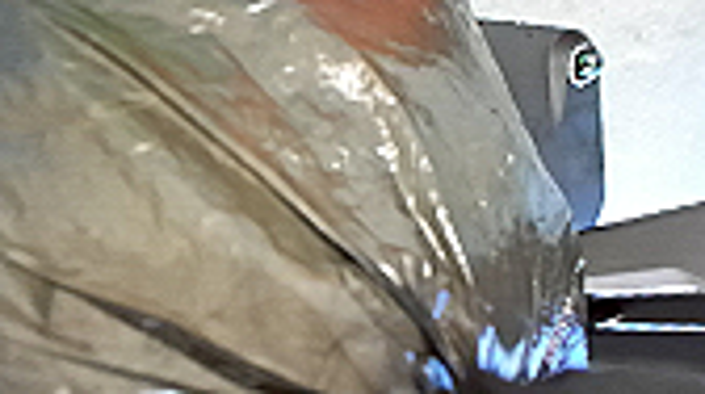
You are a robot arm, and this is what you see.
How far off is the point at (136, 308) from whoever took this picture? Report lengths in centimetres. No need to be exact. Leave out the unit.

9

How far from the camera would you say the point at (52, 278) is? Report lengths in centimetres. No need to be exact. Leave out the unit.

9

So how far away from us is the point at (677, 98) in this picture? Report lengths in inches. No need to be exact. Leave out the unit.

45

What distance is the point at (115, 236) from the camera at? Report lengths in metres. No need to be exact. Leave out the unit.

0.10

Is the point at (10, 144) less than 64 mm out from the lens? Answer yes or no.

No.

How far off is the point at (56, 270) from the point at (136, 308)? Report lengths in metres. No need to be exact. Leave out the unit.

0.02

